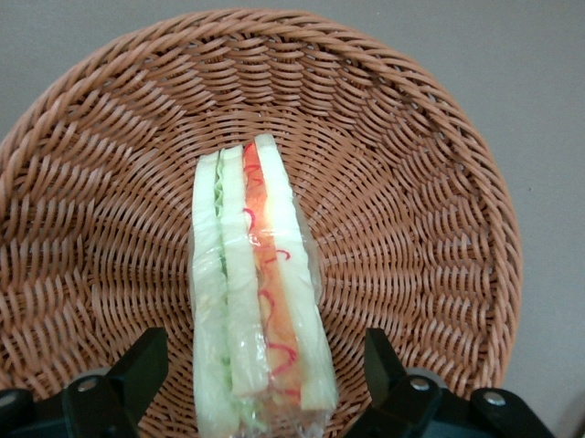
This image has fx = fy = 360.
Going 3.9 cm along the direction the fingers point: short of the basket near (412, 183) still?
Answer:
Yep.
What's the sideways correction so the jaws line up with the wrapped sandwich near (256, 292)?
Answer:
0.3 cm left.
What's the left-right separation from the fingertips to the basket near (412, 183)?
Answer:
8.8 cm right.
